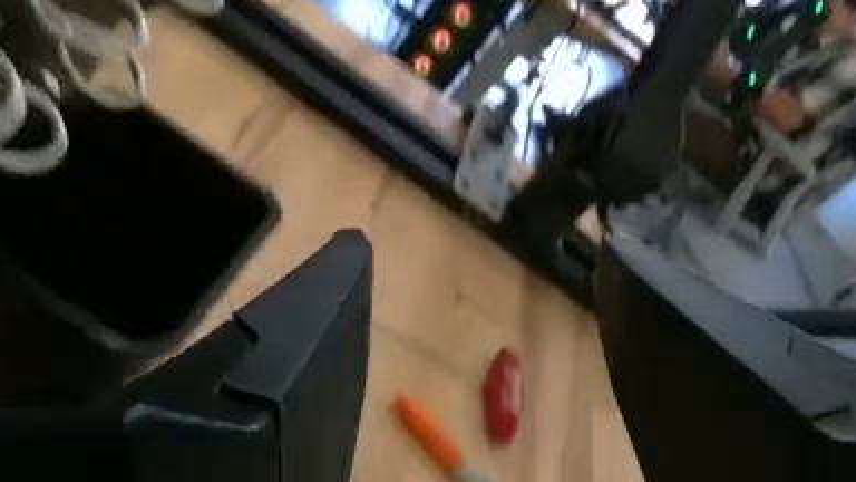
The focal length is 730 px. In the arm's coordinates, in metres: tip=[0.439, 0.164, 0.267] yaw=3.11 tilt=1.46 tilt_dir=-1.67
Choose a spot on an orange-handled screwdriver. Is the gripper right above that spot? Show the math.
Orange-handled screwdriver: at (451, 451)
Where the gripper would land: below the picture
Gap right in the picture ~ 0.159 m
Gap up in the picture ~ 0.198 m
Picture right, in the arm's axes = (cos(yaw), sin(yaw)) = (cos(3.11), sin(3.11)) = (-1.000, 0.032)
Picture up, in the arm's axes = (-sin(yaw), cos(yaw)) = (-0.032, -1.000)
Move = gap right * picture right + gap up * picture up = 0.159 * (-1.000, 0.032) + 0.198 * (-0.032, -1.000) = (-0.165, -0.193) m
New position = tip + move = (0.439, 0.164) + (-0.165, -0.193) = (0.274, -0.029) m
Distance to move = sqrt((-0.165)**2 + (-0.193)**2) = 0.254 m
Lined up (within 0.02 m)? 0.254 >= 0.02, so no
